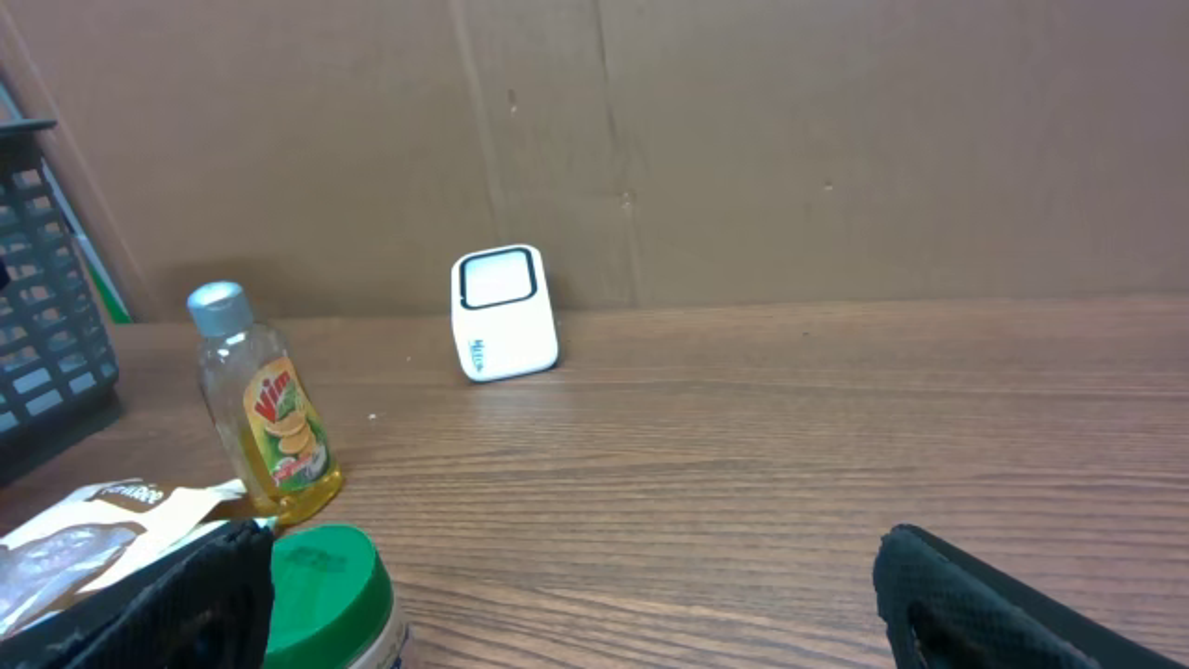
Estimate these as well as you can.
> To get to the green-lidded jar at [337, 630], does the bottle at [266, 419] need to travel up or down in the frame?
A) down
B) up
A
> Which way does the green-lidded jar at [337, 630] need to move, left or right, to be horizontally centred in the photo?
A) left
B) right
B
